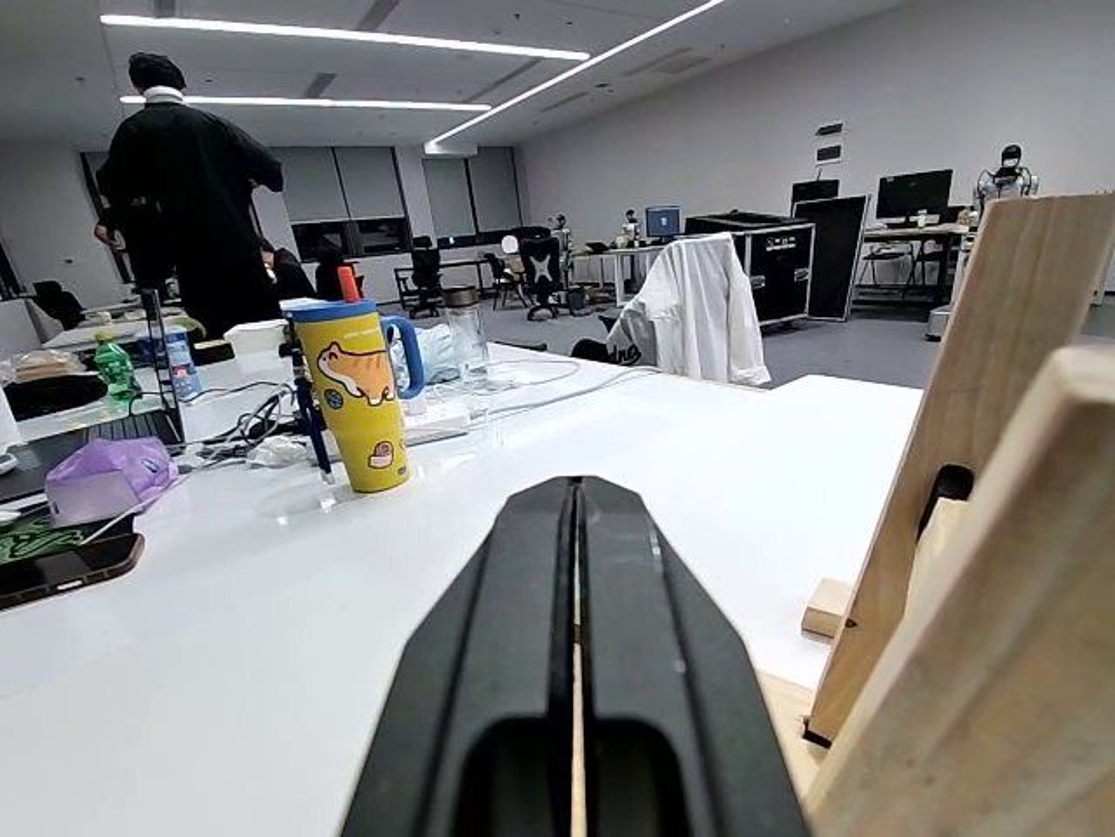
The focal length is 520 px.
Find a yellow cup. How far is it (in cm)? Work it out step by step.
Position in the image: (342, 339)
Opposite edges: (346, 304), (402, 482)
Span in the image = sqrt((402 - 346)^2 + (482 - 304)^2) = 187 px
True span ≈ 20.6 cm
Distance = focal length * true span / span in the image = 520 * 20.6 / 187 = 57.3 cm
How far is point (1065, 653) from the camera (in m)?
0.07
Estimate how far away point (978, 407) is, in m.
0.14
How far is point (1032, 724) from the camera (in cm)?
7.2
